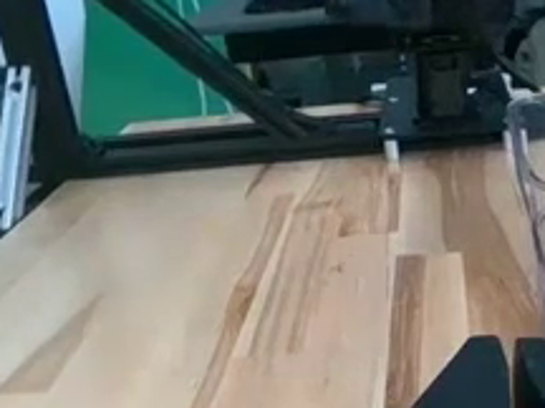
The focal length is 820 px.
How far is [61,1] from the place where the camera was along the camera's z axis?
32.78 inches

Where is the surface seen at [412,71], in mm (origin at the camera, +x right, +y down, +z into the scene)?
(139, -130, 803)

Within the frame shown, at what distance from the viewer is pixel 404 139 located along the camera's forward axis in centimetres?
73.3

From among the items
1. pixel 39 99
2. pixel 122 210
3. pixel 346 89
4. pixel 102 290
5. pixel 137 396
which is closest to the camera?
pixel 137 396

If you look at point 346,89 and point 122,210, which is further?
point 346,89

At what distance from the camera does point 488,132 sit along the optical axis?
0.721 m

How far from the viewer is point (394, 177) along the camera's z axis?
68.3cm

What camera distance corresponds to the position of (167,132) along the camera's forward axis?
0.843 m

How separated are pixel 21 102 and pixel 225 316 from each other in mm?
355

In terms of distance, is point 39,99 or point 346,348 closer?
point 346,348

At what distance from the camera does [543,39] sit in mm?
3308

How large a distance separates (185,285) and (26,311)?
9.9 cm

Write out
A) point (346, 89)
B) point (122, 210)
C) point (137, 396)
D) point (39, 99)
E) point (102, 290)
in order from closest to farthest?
point (137, 396), point (102, 290), point (122, 210), point (39, 99), point (346, 89)

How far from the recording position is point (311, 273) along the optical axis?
0.542 metres

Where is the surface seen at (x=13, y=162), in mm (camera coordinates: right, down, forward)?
(-211, -34, 746)

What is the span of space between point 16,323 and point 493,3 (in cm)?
37.2

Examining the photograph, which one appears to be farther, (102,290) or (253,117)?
(253,117)

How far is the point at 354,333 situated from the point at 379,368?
4.1cm

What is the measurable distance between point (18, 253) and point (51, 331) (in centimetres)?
14.4

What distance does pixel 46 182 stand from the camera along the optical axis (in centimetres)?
79.8

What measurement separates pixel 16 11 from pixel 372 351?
18.67 inches

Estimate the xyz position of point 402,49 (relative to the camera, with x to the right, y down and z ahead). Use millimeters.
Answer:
(116, -136, 720)

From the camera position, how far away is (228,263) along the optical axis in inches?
22.83
